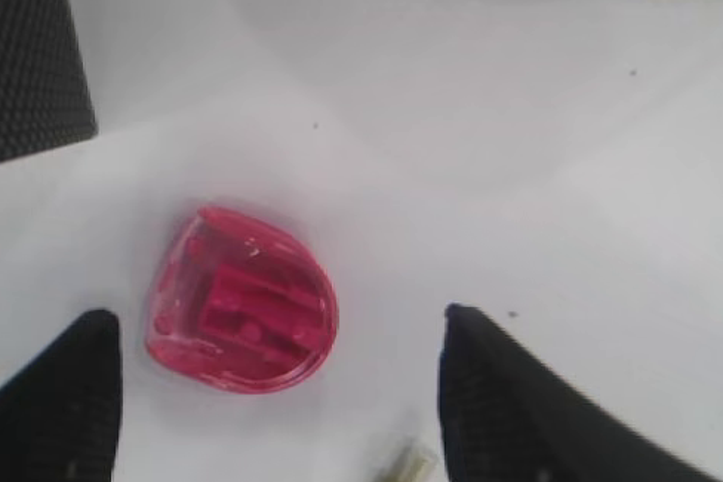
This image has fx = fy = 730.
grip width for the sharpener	4.1 cm
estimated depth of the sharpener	15.7 cm
